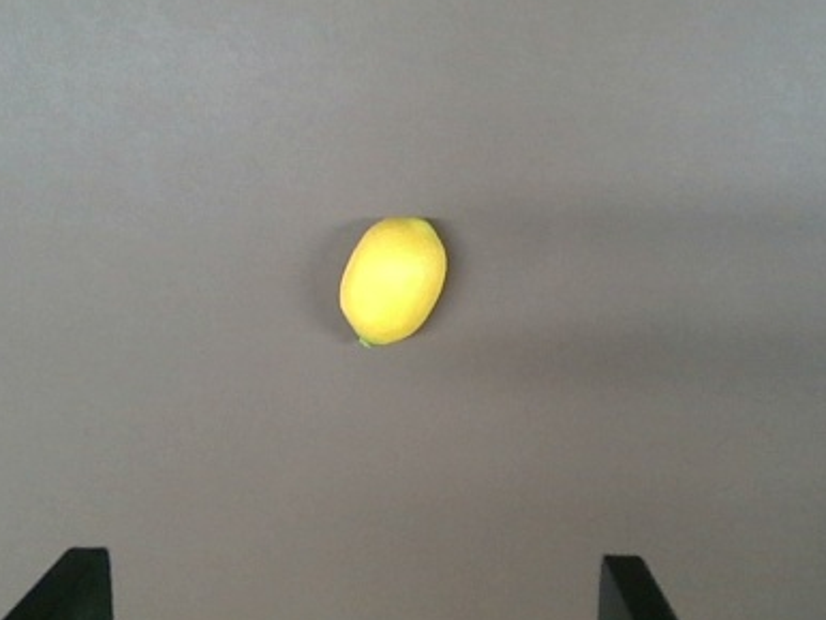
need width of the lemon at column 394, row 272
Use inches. Approximately 2.4 in.
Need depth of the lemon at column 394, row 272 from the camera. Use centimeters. Estimated at 51.5 cm.
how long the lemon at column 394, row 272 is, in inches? 3.4 in or so.
